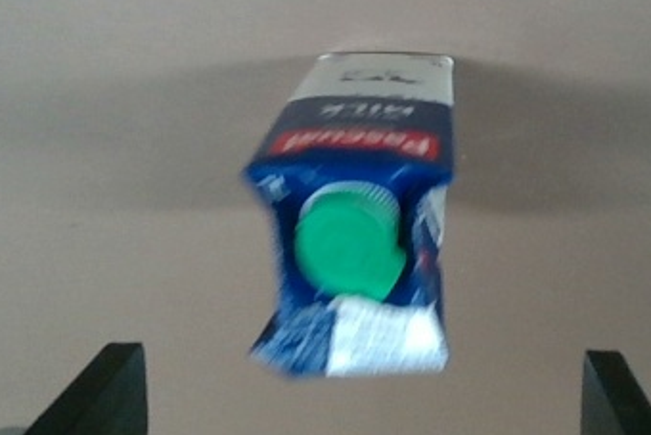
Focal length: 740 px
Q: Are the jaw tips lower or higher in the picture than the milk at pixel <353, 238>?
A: Lower
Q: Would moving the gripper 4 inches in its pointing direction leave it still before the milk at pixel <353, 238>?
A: No
